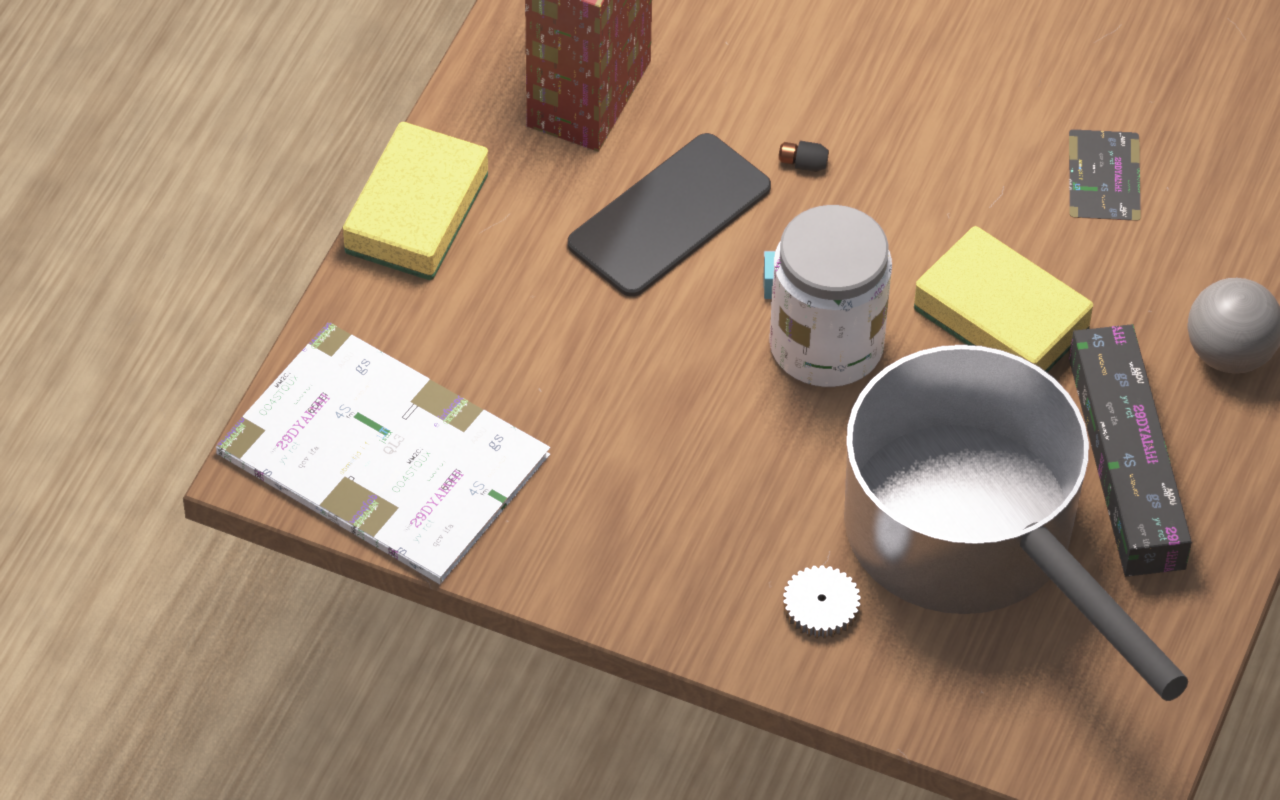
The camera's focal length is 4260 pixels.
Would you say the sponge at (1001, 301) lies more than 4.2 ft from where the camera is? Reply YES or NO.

YES

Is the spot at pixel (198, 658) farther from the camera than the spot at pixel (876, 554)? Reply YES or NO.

YES

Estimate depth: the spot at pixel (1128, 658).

9.5 ft

